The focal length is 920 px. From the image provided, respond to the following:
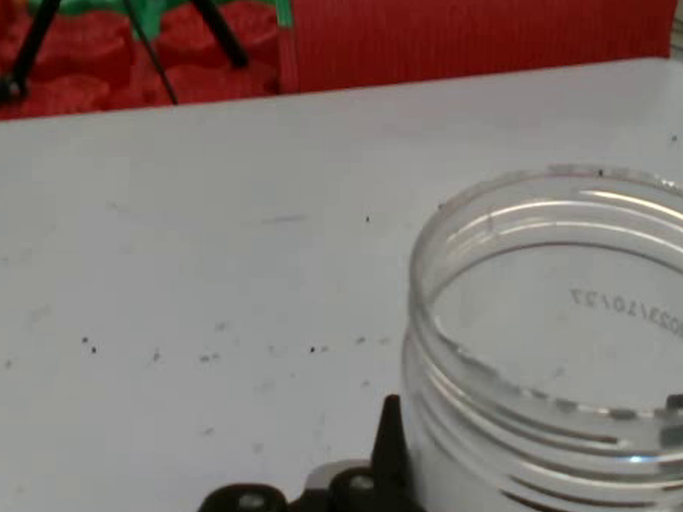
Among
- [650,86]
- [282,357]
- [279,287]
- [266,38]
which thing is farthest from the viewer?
[266,38]

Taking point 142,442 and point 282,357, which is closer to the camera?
point 142,442

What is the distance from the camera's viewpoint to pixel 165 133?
65.0 cm

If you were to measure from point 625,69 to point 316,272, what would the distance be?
32.4cm

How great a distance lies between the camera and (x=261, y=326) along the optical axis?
46.2cm

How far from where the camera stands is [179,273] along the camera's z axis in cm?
50.5

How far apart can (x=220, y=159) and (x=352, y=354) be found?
223 mm

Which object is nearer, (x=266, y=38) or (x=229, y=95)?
(x=229, y=95)

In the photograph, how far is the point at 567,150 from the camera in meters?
0.588

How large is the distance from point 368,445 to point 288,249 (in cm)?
16.0

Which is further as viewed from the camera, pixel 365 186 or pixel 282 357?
pixel 365 186

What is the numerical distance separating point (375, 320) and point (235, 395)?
0.082 meters

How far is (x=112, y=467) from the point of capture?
1.283 feet

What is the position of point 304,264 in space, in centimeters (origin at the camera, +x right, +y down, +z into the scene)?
(-2.0, 0.5, 50.5)

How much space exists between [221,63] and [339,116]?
0.286 metres

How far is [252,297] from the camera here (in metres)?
0.483

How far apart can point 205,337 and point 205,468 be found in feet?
0.288

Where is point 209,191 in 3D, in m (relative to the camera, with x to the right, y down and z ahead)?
(-0.082, -0.040, 0.578)

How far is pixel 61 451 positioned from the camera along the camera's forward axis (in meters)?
0.401

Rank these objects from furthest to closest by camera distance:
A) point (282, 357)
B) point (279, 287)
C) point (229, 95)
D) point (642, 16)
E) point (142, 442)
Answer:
point (229, 95) > point (642, 16) > point (279, 287) > point (282, 357) > point (142, 442)

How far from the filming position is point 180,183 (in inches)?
23.20

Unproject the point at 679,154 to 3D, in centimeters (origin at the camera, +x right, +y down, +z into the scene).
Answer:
(21.0, -6.3, 57.3)

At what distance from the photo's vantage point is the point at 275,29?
3.139 ft
